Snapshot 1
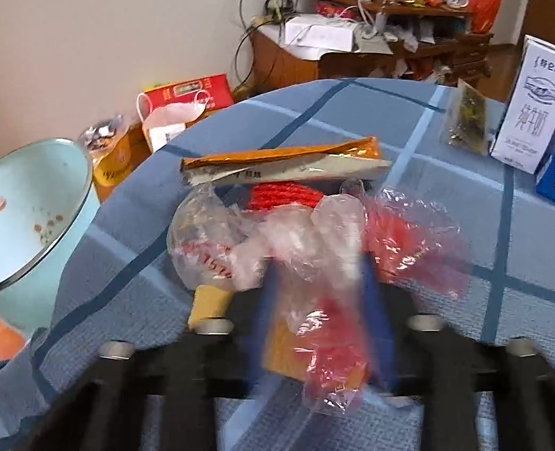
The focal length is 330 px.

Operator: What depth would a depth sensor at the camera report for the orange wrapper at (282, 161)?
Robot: The camera's distance to the orange wrapper at (282, 161) comes out to 21.9 centimeters.
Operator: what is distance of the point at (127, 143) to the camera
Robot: From the viewpoint of this photo, the point at (127, 143) is 111.5 centimeters away.
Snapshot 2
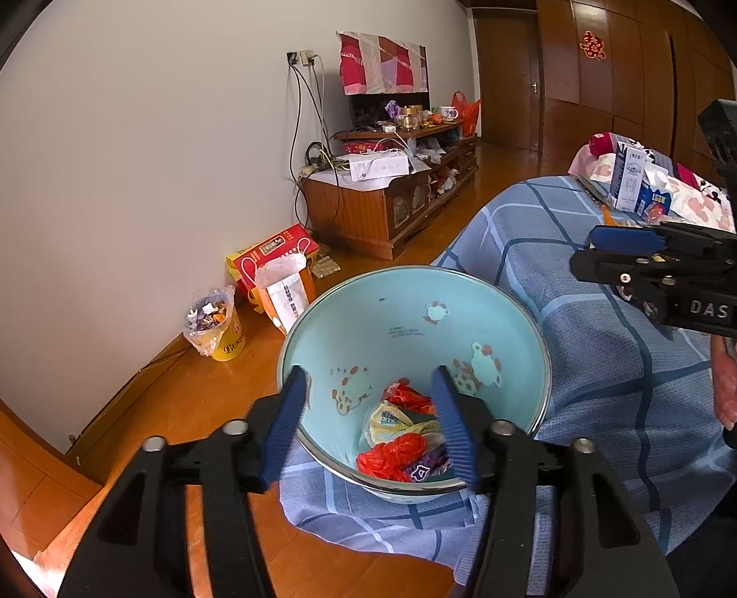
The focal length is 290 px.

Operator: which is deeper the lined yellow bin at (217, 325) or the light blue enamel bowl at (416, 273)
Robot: Ranking the lined yellow bin at (217, 325) and the light blue enamel bowl at (416, 273) by depth, the farther comes out as the lined yellow bin.
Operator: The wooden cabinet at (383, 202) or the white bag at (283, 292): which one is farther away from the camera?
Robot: Between the wooden cabinet at (383, 202) and the white bag at (283, 292), the more distant from the lens is the wooden cabinet.
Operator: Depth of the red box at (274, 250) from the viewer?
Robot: The depth of the red box at (274, 250) is 111.2 centimeters.
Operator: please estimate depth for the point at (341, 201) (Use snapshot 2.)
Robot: The z-distance from the camera to the point at (341, 201) is 129.3 centimeters.
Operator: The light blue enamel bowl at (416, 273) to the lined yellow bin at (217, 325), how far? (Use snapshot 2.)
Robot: A string stretched from the light blue enamel bowl at (416, 273) to the lined yellow bin at (217, 325) would measure 83.8 centimeters.
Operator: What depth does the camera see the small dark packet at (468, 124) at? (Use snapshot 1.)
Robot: Measured from the camera, the small dark packet at (468, 124) is 29.4 centimeters away.
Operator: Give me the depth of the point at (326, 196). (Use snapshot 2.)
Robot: The z-distance from the camera to the point at (326, 196) is 131.3 centimeters.
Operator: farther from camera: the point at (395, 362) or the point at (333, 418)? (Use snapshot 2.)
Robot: Between the point at (395, 362) and the point at (333, 418), the greater distance from the camera belongs to the point at (395, 362).
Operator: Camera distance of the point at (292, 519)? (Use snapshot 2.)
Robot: The range from the camera to the point at (292, 519) is 32.5 centimeters.
